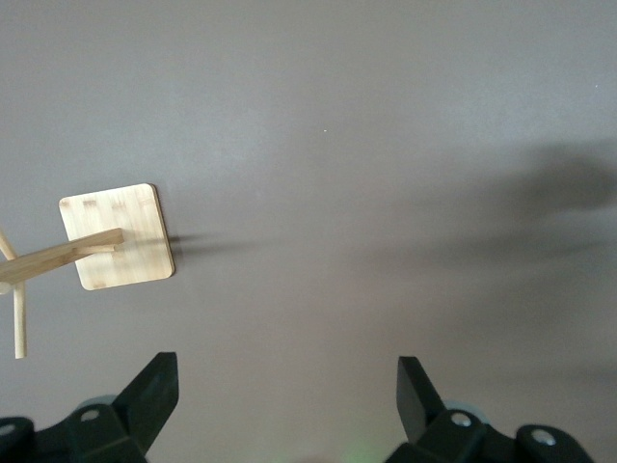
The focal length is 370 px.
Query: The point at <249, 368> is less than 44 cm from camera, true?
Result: no
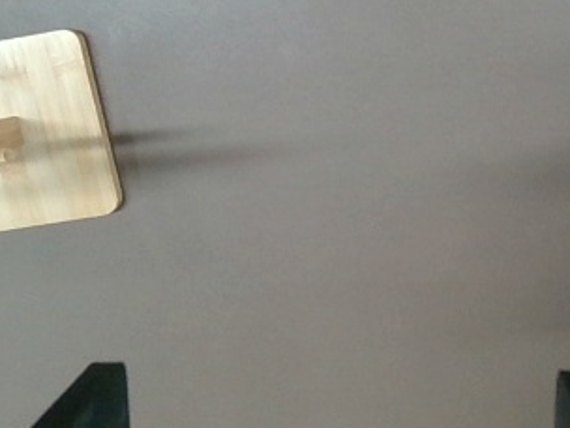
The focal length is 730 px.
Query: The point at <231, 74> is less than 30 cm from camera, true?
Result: no
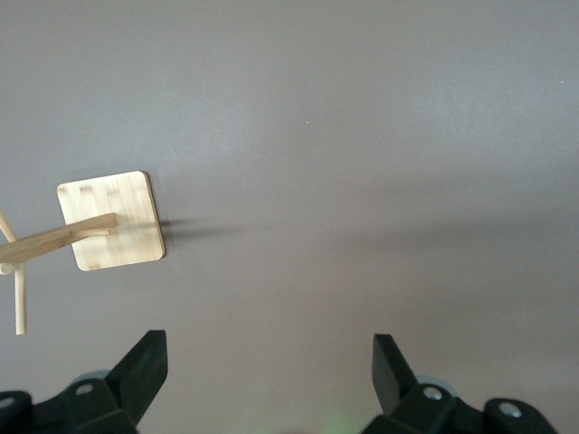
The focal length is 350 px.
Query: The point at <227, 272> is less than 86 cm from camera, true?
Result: yes
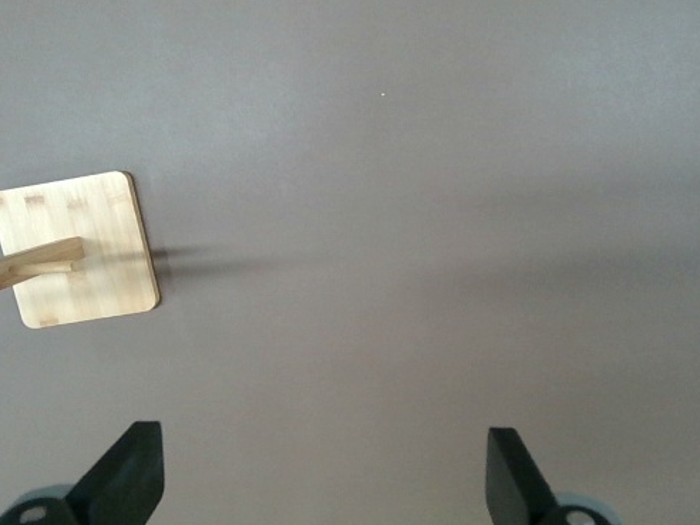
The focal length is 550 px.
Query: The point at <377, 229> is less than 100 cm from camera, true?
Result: yes
